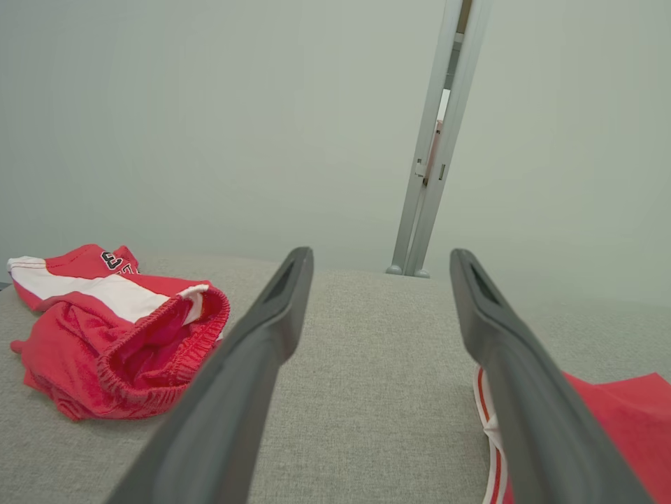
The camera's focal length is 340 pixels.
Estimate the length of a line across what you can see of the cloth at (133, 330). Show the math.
True size ≈ 14.4 cm
Endpoints: (31, 334), (223, 327)
Apparent size = √((223 - 31)² + (334 - 327)²) = 192 px
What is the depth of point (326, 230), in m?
0.81
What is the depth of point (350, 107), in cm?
70.4
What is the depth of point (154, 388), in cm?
22.4
